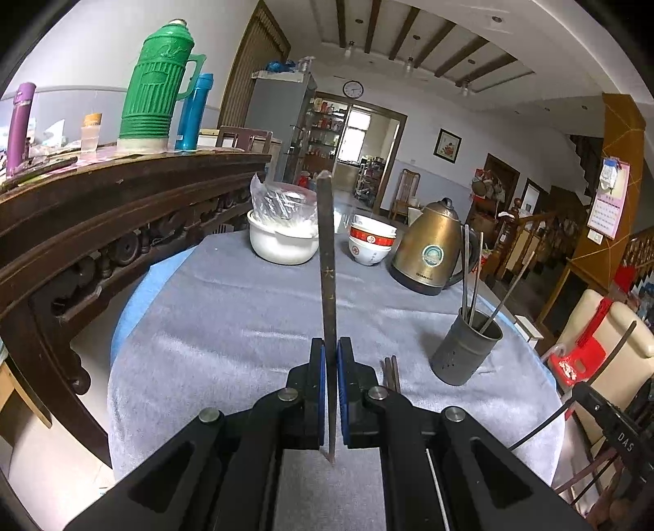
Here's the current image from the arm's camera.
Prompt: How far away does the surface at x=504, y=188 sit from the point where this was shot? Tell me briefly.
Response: Depth: 412 cm.

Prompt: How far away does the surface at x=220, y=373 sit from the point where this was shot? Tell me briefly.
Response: Depth: 26 cm.

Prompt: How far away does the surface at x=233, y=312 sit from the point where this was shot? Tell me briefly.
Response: Depth: 36 cm.

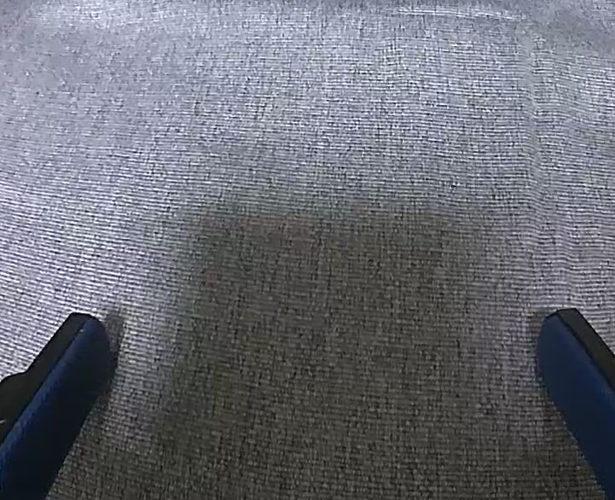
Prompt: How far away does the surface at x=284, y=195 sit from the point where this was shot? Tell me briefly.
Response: Depth: 14 cm.

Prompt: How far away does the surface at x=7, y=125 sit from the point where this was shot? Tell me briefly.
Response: Depth: 16 cm.

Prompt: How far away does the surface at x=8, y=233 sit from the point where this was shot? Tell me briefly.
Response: Depth: 14 cm.

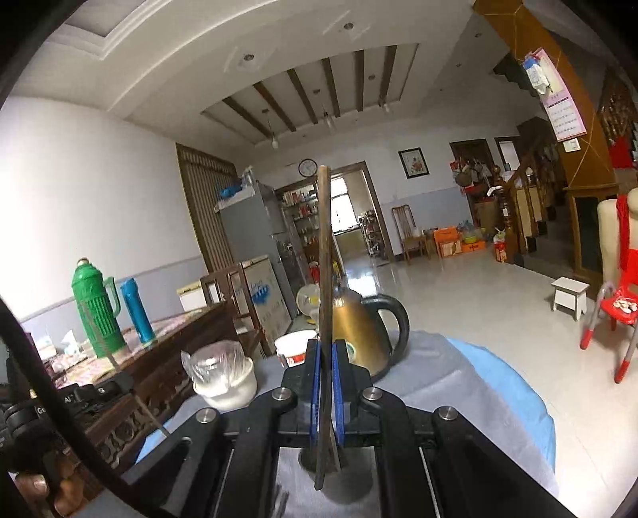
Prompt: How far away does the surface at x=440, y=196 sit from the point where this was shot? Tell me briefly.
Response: Depth: 418 cm.

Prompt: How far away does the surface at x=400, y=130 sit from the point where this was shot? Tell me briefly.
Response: Depth: 397 cm.

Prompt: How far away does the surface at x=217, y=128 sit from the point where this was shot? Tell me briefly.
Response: Depth: 252 cm.

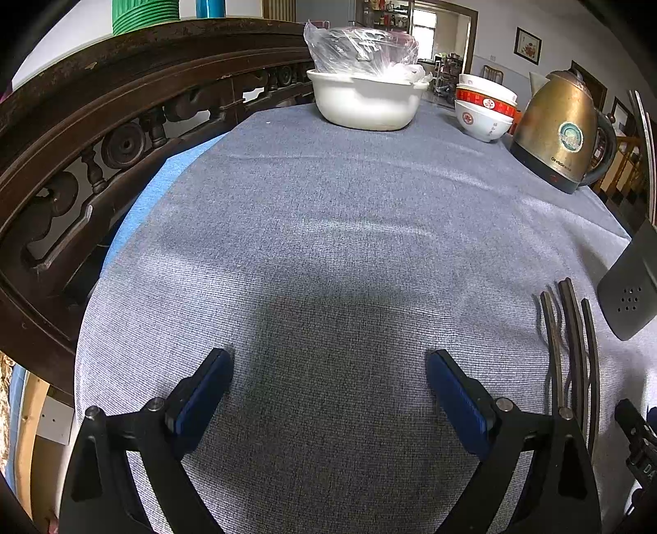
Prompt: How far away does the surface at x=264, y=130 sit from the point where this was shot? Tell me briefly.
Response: Depth: 30 cm.

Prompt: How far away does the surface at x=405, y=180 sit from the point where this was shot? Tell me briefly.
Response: Depth: 22 cm.

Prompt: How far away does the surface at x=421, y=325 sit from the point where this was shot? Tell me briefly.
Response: Depth: 13 cm.

